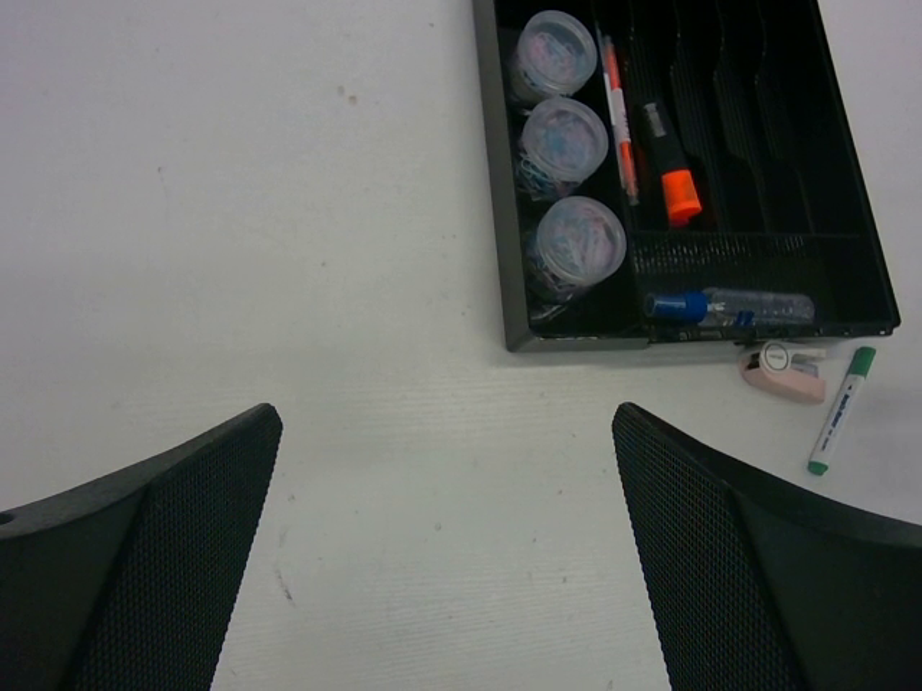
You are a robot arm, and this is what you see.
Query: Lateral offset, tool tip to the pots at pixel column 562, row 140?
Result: Right by 0.074 m
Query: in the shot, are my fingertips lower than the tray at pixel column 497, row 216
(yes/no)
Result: Yes
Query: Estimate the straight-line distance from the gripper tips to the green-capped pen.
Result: 0.425 m
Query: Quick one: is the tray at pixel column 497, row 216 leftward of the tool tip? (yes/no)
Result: No
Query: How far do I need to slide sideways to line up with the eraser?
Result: Right by 0.245 m
